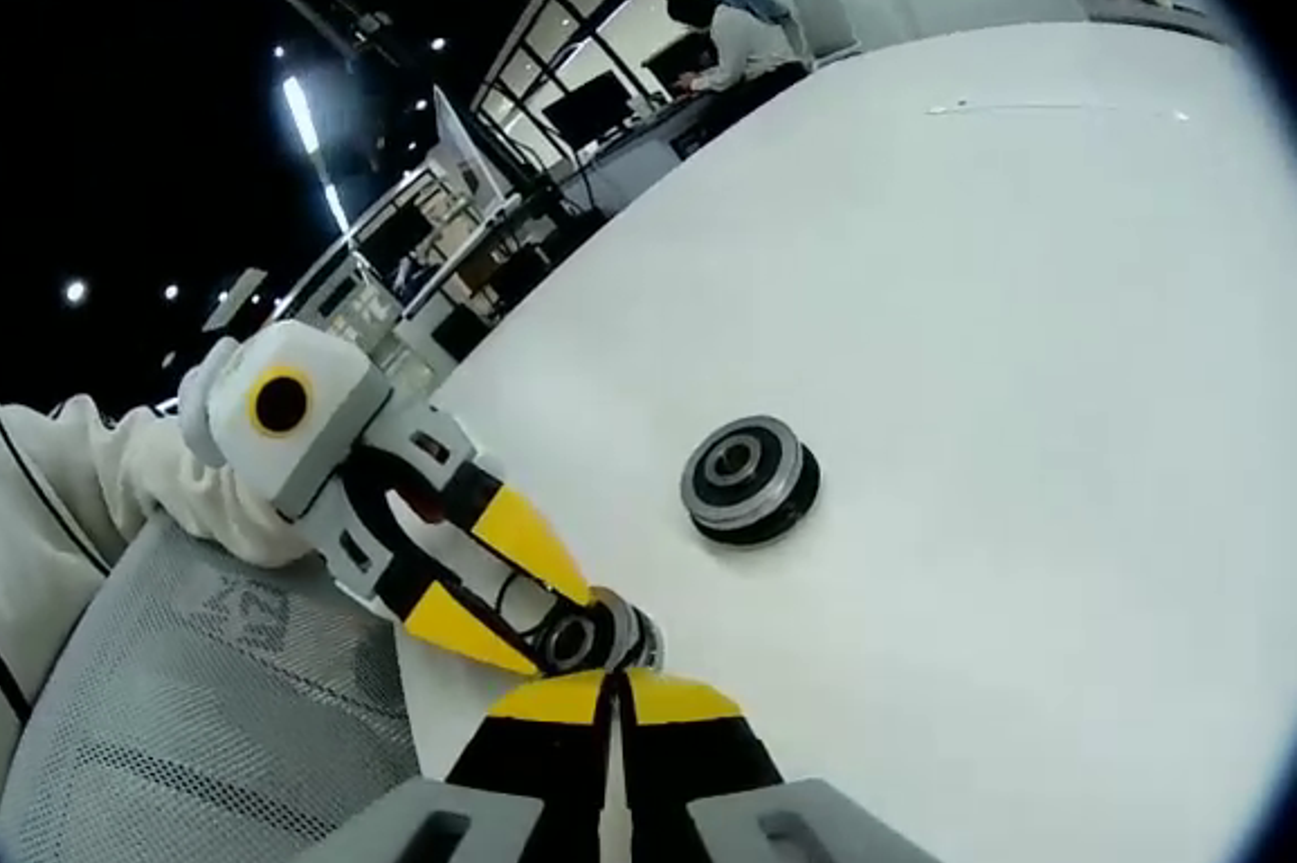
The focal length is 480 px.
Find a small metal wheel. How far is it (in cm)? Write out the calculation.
Location: (749, 479)
Edges: (700, 532), (794, 438)
Apparent size = sqrt((794 - 700)^2 + (532 - 438)^2) = 133 px
Physical size: about 4.1 cm
Depth = focal length * physical size / apparent size = 480 * 4.1 / 133 = 14.8 cm
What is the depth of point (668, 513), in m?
0.177
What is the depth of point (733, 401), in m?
0.197
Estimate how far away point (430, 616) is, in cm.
14.1
